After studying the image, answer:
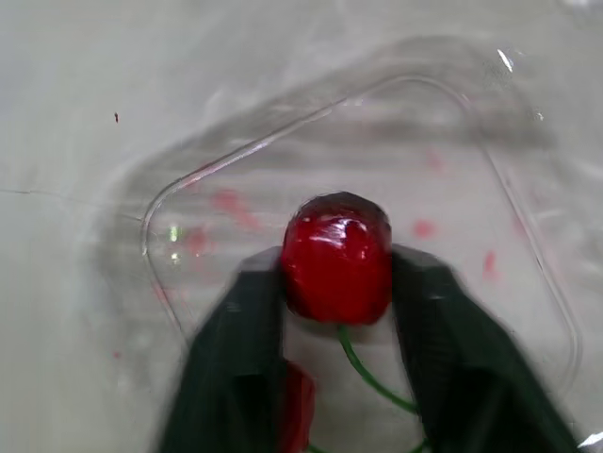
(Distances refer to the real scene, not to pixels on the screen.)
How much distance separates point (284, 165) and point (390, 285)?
5.1 centimetres

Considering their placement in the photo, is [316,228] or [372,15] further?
[372,15]

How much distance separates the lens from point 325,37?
117mm

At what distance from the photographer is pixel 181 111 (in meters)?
0.12

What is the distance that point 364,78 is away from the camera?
0.386 feet

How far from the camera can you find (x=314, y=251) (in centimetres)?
8.6

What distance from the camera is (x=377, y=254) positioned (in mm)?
86

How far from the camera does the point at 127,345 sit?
109 millimetres

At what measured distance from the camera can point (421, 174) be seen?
118 millimetres

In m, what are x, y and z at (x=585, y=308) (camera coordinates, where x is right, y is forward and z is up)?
(0.086, 0.110, -0.025)

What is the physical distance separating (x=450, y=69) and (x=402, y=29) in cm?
2.0

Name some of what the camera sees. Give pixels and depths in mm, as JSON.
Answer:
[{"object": "red cherry", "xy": [337, 257], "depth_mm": 84}]

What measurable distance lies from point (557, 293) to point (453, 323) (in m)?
0.07

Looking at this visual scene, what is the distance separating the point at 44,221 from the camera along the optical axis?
0.11 meters

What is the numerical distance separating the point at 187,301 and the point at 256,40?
0.276 feet

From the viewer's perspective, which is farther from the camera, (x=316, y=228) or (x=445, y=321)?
(x=316, y=228)

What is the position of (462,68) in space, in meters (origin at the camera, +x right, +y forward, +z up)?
(0.052, 0.118, 0.051)
